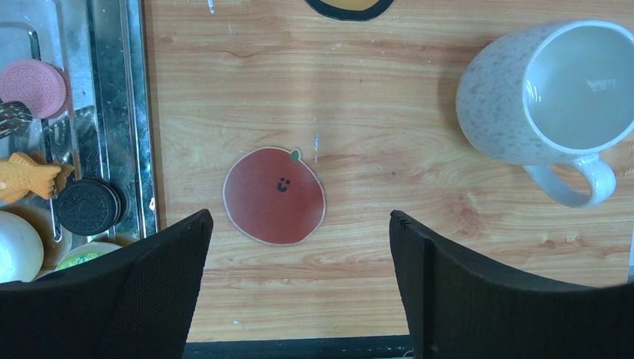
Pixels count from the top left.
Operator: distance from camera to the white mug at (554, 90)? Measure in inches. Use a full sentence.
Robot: Looking through the camera, the white mug at (554, 90) is about 10 in away.
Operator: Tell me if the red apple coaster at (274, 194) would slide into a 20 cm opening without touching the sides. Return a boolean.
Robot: True
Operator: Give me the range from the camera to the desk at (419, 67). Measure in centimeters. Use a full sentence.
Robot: The desk at (419, 67) is at a depth of 27 cm.
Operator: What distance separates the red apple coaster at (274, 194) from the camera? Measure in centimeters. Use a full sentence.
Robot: The depth of the red apple coaster at (274, 194) is 27 cm.
